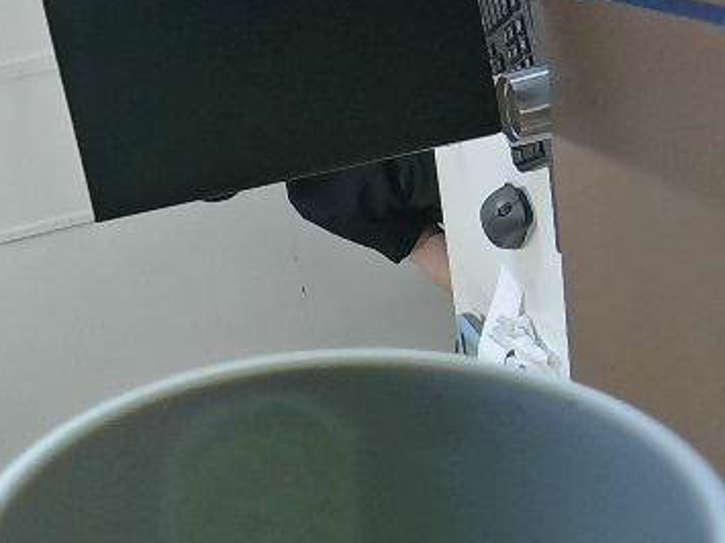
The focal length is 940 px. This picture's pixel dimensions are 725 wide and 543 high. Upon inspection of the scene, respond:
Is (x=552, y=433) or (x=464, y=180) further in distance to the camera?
(x=464, y=180)

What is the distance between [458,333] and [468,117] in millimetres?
739

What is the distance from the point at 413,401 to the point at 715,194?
44.6 cm

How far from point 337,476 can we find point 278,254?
2594mm

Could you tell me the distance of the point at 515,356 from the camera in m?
1.22

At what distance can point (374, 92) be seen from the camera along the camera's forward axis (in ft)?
2.39

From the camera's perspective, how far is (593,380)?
30.58 inches

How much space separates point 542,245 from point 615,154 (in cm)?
46.6

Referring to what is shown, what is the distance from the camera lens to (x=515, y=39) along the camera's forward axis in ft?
2.55

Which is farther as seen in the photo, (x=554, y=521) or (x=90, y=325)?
(x=90, y=325)

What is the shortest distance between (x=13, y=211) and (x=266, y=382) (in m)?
2.61

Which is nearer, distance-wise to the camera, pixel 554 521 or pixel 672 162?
pixel 554 521

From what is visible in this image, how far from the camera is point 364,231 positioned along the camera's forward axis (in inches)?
72.31

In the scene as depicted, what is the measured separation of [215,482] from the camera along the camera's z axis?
0.13 meters

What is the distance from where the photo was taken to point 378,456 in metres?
0.14

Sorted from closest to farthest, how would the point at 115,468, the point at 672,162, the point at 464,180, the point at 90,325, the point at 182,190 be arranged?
the point at 115,468, the point at 672,162, the point at 182,190, the point at 464,180, the point at 90,325

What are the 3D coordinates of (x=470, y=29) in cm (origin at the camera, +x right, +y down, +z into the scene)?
(8.1, -18.4, 74.1)

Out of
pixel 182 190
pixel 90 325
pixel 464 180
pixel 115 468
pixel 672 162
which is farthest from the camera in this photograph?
pixel 90 325

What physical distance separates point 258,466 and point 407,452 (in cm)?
2.2

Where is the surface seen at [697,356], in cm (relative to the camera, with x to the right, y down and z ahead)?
(20.5, 5.3, 60.3)

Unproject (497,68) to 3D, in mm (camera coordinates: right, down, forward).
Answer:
(104, -159, 763)

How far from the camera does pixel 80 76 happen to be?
0.69 metres

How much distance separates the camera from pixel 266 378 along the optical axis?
13.4 centimetres
